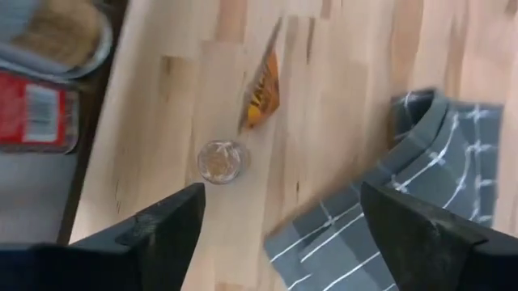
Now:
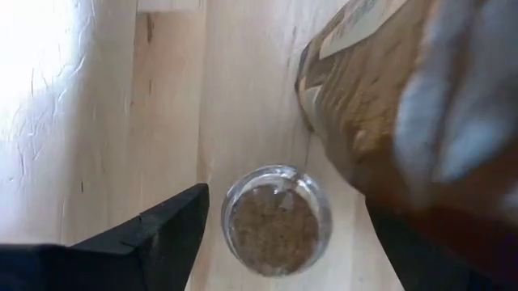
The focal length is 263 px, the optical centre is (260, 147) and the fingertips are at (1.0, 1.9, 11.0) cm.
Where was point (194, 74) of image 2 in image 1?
[192, 94]
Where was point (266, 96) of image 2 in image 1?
[229, 108]
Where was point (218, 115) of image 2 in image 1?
[203, 118]
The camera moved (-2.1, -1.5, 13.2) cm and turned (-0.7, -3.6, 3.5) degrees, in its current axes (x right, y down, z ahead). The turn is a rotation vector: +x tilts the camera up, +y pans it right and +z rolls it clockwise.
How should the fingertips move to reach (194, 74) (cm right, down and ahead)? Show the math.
In image 1: (192, 94)
Lens distortion: small
With the camera's turn undone = (192, 94) rotated by (0.7, 3.6, -3.5) degrees = (206, 95)
Disparity in y = 95 - 74 = 21 px
Pixels from centre = 95 - 147 = -52 px
Depth = (focal length * move down - pixels from centre * move ahead) / disparity = (263 * (-1.5) - (-52) * 13.2) / 21 = (-394.5 - (-686.4)) / 21 = 291.9 / 21 = 13.9 cm
Right of the camera = (x - centre x) * depth / focal length = (194 - 260) * 13.9 / 263 = -3.5 cm
Down from the camera = (y - centre y) * depth / focal length = (74 - 147) * 13.9 / 263 = -3.9 cm
Offset = (right, down, depth) - fingertips = (-3.5, -3.9, 13.9) - (1.0, 1.9, 11.0) = (-4.5, -5.8, 2.9) cm
Between the fingers? no
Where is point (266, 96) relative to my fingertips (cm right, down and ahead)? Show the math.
In image 1: (229, 108)
Lens distortion: small
With the camera's turn undone = (229, 108) rotated by (0.7, 3.6, -3.5) degrees = (243, 106)
Disparity in x = 243 - 266 = -23 px
Pixels from centre = 243 - 260 = -17 px
Depth = (focal length * move right - pixels from centre * move ahead) / disparity = (263 * (-2.1) - (-17) * 13.2) / (-23) = (-552.3 - (-224.4)) / (-23) = -327.9 / (-23) = 14.3 cm
Right of the camera = (x - centre x) * depth / focal length = (266 - 260) * 14.3 / 263 = 0.3 cm
Down from the camera = (y - centre y) * depth / focal length = (96 - 147) * 14.3 / 263 = -2.8 cm
Offset = (right, down, depth) - fingertips = (0.3, -2.8, 14.3) - (1.0, 1.9, 11.0) = (-0.7, -4.7, 3.3) cm
Between the fingers? no
